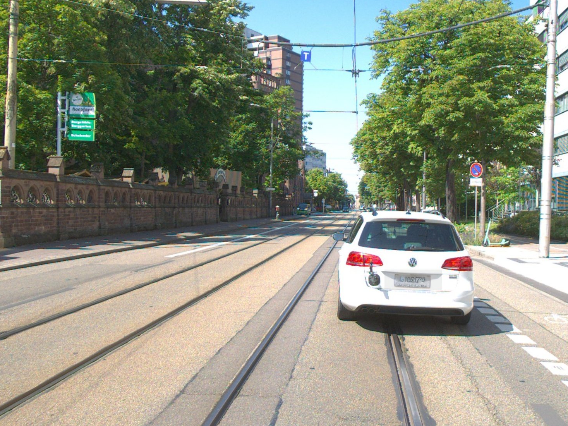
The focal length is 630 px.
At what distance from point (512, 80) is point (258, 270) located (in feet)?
63.2

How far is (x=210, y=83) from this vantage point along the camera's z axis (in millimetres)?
43706

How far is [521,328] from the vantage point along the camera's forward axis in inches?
321

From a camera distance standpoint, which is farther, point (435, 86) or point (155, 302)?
point (435, 86)

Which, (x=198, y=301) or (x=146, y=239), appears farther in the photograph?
(x=146, y=239)

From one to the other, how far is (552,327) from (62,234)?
18.2 m

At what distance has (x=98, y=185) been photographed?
25.9 metres

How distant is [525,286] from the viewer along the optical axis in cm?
1309

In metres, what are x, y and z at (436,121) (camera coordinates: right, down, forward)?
(6.97, -3.99, 28.15)

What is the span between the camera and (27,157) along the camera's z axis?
24957mm

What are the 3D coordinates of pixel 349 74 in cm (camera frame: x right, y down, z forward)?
(214, -430, 2031)

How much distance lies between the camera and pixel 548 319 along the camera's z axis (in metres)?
8.95

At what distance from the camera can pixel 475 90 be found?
89.7 feet

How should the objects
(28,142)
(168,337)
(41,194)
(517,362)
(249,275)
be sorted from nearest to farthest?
(517,362), (168,337), (249,275), (41,194), (28,142)

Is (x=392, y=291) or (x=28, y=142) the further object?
(x=28, y=142)

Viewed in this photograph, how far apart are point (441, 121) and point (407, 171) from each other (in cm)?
2809

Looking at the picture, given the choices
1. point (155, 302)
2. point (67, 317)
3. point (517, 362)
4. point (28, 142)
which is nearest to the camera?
point (517, 362)

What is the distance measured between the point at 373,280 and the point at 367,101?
1334 inches

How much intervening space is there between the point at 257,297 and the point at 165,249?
11895 mm

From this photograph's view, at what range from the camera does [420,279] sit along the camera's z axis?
278 inches

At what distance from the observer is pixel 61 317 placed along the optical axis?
27.8ft

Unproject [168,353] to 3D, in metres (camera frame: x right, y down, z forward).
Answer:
(-1.16, 1.35, 6.41)

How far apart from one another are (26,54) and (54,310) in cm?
1503
